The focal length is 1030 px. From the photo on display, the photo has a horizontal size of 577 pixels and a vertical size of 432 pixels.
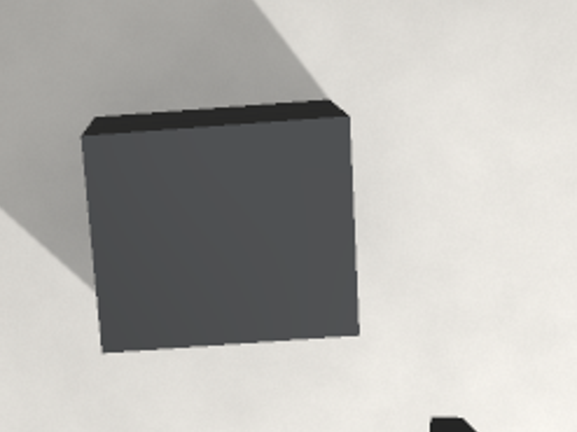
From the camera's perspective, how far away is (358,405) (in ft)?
1.05

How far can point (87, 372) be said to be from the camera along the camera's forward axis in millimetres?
311

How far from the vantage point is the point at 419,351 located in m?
0.32

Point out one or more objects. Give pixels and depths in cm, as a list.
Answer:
- block [223,225]: 26.5 cm

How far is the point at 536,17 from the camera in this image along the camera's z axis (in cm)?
30.0
